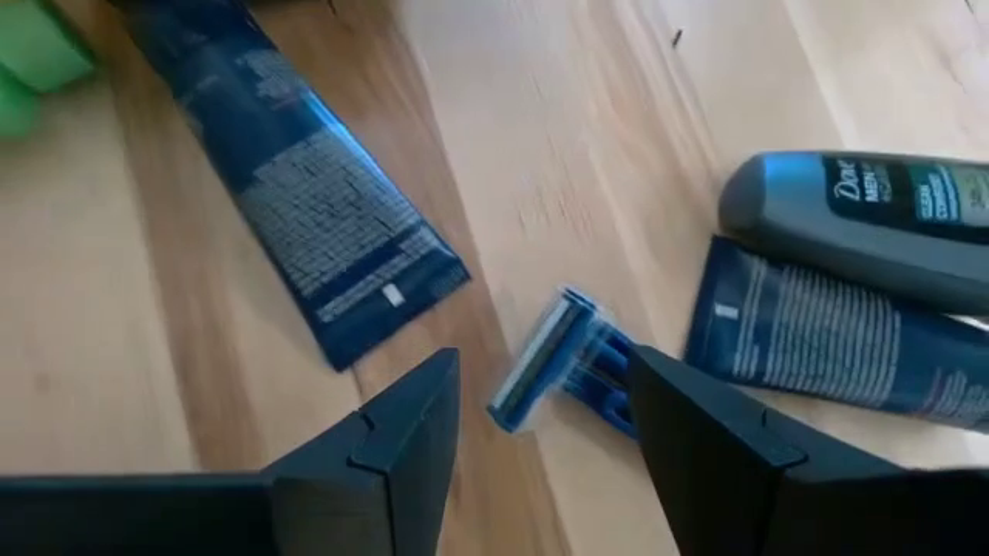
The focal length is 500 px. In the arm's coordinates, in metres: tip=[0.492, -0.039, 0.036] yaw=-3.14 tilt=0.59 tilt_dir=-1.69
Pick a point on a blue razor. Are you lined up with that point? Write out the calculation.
Blue razor: pixel (558, 372)
Going straight down, the gripper lands at: (536, 368)
Gap right in the picture ≈ 0.006 m
Gap up in the picture ≈ -0.002 m
Picture right, in the arm's axes = (cos(yaw), sin(yaw)) = (cos(-3.14), sin(-3.14)) = (-1.000, -0.002)
Picture up, in the arm's axes = (-sin(yaw), cos(yaw)) = (0.002, -1.000)
Move = gap right × picture right + gap up × picture up = 0.006 × (-1.000, -0.002) + (-0.002) × (0.002, -1.000) = (-0.006, 0.002) m
New position = tip + move = (0.492, -0.039) + (-0.006, 0.002) = (0.486, -0.037) m
Distance to move = √((-0.006)² + 0.002²) = 0.006 m
Lined up (within 0.02 m)? 0.006 < 0.02, so yes
